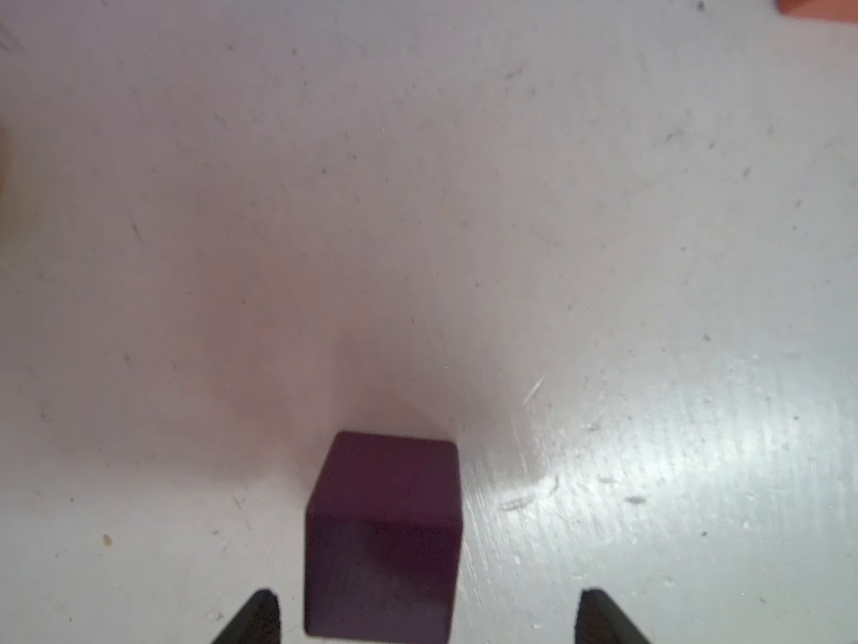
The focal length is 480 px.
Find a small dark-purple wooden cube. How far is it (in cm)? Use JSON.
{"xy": [384, 515], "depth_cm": 8.7}
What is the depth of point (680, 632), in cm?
12.9
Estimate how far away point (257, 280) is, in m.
0.104
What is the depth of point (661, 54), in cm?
9.0
